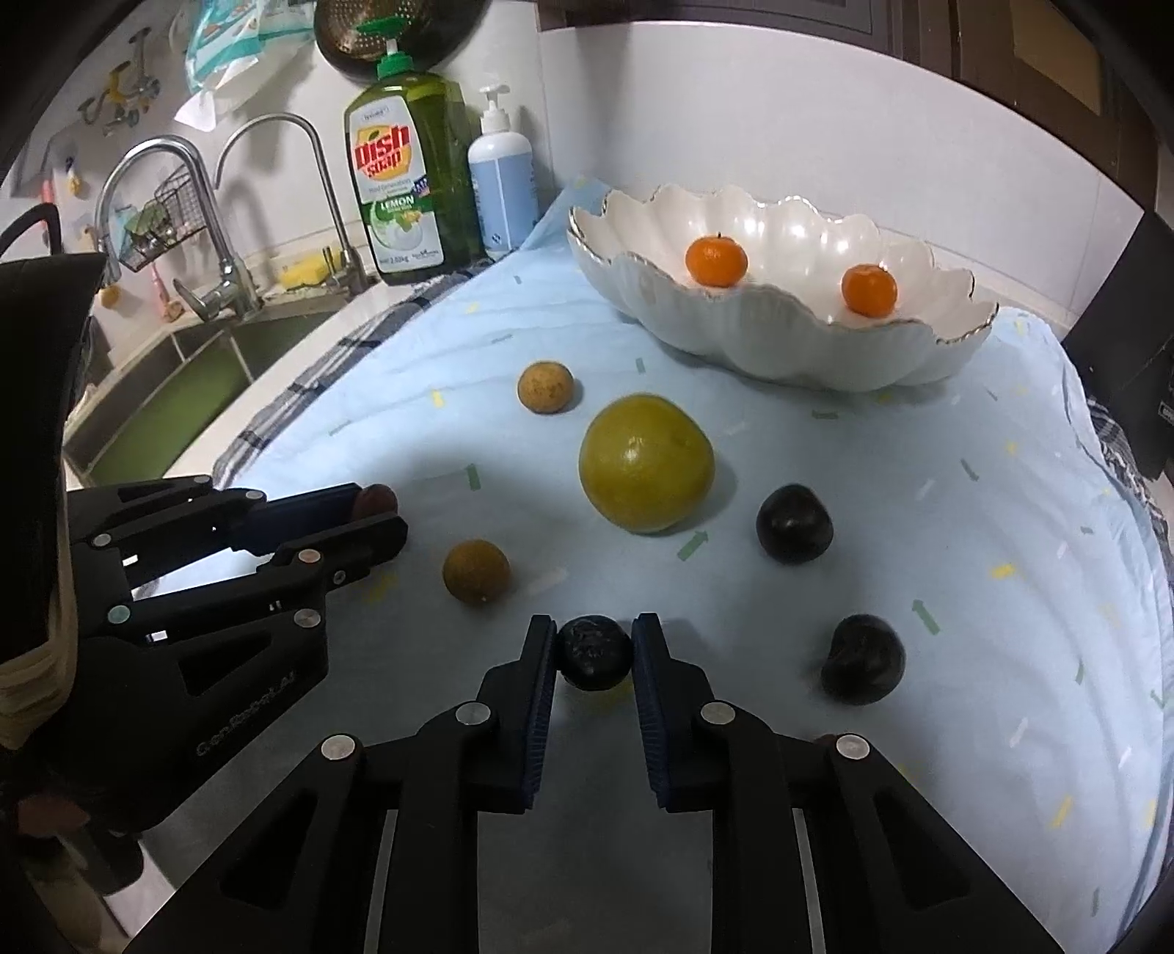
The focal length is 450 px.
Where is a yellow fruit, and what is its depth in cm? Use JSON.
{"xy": [646, 461], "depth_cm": 14.1}
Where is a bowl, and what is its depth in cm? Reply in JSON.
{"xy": [784, 326], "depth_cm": 16.1}
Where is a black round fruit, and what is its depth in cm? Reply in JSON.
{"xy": [862, 671], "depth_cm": 10.9}
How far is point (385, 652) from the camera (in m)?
0.139
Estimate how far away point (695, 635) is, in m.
0.138
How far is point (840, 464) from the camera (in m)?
0.182
